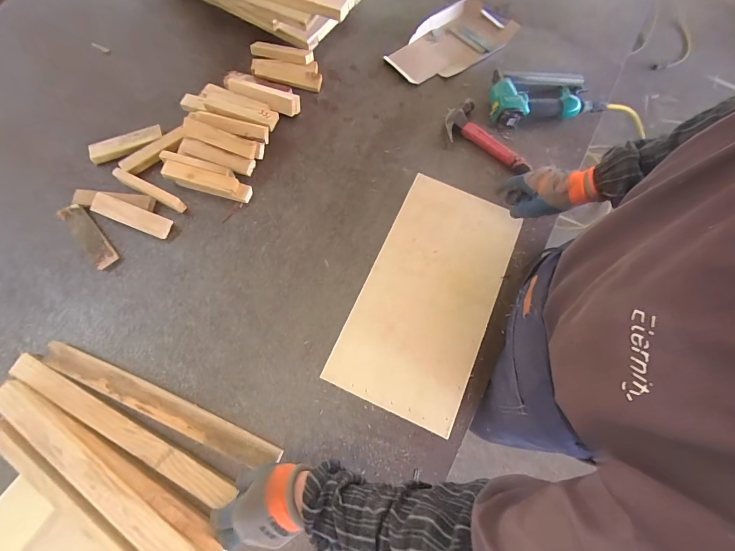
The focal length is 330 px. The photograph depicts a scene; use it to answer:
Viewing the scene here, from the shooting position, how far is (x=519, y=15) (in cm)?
87.6

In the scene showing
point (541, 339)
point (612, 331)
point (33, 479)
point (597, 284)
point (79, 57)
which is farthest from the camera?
point (79, 57)

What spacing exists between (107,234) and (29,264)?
0.170 metres

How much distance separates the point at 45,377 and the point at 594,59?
1.331 m

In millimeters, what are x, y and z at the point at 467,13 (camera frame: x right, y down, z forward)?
(258, -678, 864)

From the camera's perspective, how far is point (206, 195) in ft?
2.327

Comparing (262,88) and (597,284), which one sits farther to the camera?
(262,88)

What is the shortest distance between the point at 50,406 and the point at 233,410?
283mm

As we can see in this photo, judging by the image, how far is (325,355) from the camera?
1.938 feet

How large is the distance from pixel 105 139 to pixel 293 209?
0.445 meters

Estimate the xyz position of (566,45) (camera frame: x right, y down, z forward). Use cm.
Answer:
(49.9, -57.7, 83.8)

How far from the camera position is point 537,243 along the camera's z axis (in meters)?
0.674

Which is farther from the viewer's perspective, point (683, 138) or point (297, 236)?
point (297, 236)

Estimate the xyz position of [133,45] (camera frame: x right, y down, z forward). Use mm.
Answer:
(-569, -558, 810)

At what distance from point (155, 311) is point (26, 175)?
51.1 centimetres

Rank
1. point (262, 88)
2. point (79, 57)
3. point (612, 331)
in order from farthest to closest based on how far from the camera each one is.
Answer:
point (79, 57), point (262, 88), point (612, 331)

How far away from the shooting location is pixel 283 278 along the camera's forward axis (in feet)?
2.137

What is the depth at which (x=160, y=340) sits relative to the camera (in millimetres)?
588

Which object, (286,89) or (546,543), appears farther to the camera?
(286,89)

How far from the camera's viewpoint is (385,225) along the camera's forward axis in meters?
0.680

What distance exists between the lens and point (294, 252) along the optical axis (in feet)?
2.160

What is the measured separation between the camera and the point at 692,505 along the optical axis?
0.164 m

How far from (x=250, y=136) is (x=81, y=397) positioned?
555 mm
